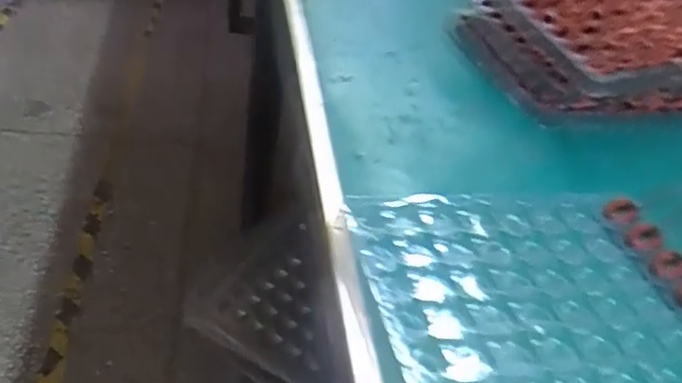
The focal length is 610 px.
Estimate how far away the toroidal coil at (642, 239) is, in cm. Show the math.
Opposite edges: (623, 237), (661, 237)
Actual size ≈ 3.3 cm
Apparent size = 661 − 623 = 38 px
Distance = focal length × actual size ÷ apparent size = 610 × 3.3 ÷ 38 = 53.0 cm
